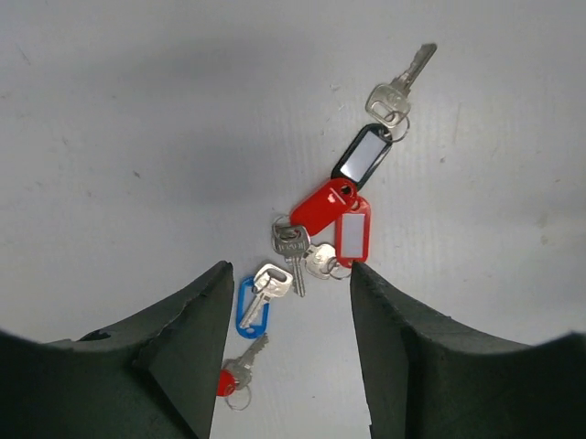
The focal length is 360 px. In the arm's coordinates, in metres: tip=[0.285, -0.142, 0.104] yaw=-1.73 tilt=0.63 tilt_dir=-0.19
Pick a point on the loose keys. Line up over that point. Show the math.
Loose keys: at (293, 248)
Spot straight below the gripper: (292, 217)
Offset right in the image ≈ 0.000 m
Offset up in the image ≈ -0.021 m
Image right, in the arm's axes = (cos(yaw), sin(yaw)) = (cos(-1.73), sin(-1.73)) = (-0.159, -0.987)
Image up, in the arm's axes = (-sin(yaw), cos(yaw)) = (0.987, -0.159)
Move = offset right × image right + offset up × image up = 0.000 × (-0.159, -0.987) + (-0.021) × (0.987, -0.159) = (-0.021, 0.003) m
New position = tip + move = (0.285, -0.142) + (-0.021, 0.003) = (0.264, -0.139) m
Length of the move = √((-0.021)² + 0.003²) = 0.021 m
Lined up before moving (within 0.02 m)? 0.021 ≥ 0.02, so no
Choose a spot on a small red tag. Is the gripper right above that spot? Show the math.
Small red tag: at (226, 382)
Spot straight below the gripper: (292, 217)
Offset right in the image ≈ -0.048 m
Offset up in the image ≈ -0.127 m
Image right, in the arm's axes = (cos(yaw), sin(yaw)) = (cos(-1.73), sin(-1.73)) = (-0.159, -0.987)
Image up, in the arm's axes = (-sin(yaw), cos(yaw)) = (0.987, -0.159)
Move = offset right × image right + offset up × image up = -0.048 × (-0.159, -0.987) + (-0.127) × (0.987, -0.159) = (-0.118, 0.068) m
New position = tip + move = (0.285, -0.142) + (-0.118, 0.068) = (0.167, -0.074) m
Length of the move = √((-0.118)² + 0.068²) = 0.136 m
Lined up (within 0.02 m)? 0.136 ≥ 0.02, so no
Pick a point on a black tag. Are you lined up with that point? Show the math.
Black tag: at (363, 155)
Spot straight below the gripper: (292, 217)
Offset right in the image ≈ 0.044 m
Offset up in the image ≈ 0.040 m
Image right, in the arm's axes = (cos(yaw), sin(yaw)) = (cos(-1.73), sin(-1.73)) = (-0.159, -0.987)
Image up, in the arm's axes = (-sin(yaw), cos(yaw)) = (0.987, -0.159)
Move = offset right × image right + offset up × image up = 0.044 × (-0.159, -0.987) + 0.040 × (0.987, -0.159) = (0.032, -0.050) m
New position = tip + move = (0.285, -0.142) + (0.032, -0.050) = (0.317, -0.192) m
Length of the move = √(0.032² + (-0.050)²) = 0.059 m
Lined up (within 0.02 m)? 0.059 ≥ 0.02, so no
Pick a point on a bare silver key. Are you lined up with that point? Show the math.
Bare silver key: at (400, 87)
Spot straight below the gripper: (292, 217)
Offset right in the image ≈ 0.064 m
Offset up in the image ≈ 0.080 m
Image right, in the arm's axes = (cos(yaw), sin(yaw)) = (cos(-1.73), sin(-1.73)) = (-0.159, -0.987)
Image up, in the arm's axes = (-sin(yaw), cos(yaw)) = (0.987, -0.159)
Move = offset right × image right + offset up × image up = 0.064 × (-0.159, -0.987) + 0.080 × (0.987, -0.159) = (0.069, -0.076) m
New position = tip + move = (0.285, -0.142) + (0.069, -0.076) = (0.354, -0.218) m
Length of the move = √(0.069² + (-0.076)²) = 0.103 m
Lined up (within 0.02 m)? 0.103 ≥ 0.02, so no
